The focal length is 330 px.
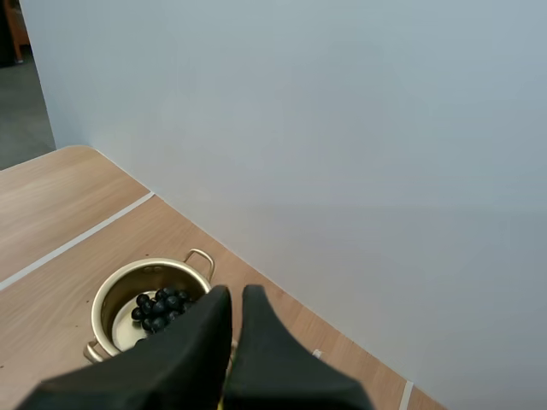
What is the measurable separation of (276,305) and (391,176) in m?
0.326

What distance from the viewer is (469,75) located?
0.314 meters

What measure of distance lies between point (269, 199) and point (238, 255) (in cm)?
17.0

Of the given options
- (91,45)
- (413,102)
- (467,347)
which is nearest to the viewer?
(413,102)

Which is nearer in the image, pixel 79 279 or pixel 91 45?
pixel 79 279

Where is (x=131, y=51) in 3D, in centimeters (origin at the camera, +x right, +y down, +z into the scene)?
(-23.3, -25.3, 53.0)

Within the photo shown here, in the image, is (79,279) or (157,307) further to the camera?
(79,279)

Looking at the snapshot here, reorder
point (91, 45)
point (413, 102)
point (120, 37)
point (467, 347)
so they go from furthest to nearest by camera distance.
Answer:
point (91, 45) > point (120, 37) > point (467, 347) > point (413, 102)

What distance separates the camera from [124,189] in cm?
68.9

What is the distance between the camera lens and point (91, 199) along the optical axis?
646 mm

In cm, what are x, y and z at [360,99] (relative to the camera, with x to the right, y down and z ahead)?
(9.7, -12.5, 38.0)

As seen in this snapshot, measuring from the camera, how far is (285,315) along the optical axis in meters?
0.597

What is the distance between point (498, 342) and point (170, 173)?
0.594 meters

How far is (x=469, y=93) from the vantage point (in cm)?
32.1

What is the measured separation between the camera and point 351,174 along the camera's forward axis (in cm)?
43.5

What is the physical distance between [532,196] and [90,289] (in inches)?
23.97

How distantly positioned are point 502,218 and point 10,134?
2.033m

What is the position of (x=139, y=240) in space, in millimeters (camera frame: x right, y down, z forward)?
(-253, 60, 615)

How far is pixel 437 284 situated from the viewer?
44.9 cm

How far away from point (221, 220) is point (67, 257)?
0.266 metres

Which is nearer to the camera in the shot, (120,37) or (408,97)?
(408,97)

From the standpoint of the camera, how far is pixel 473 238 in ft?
1.285

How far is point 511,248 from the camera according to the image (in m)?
0.375
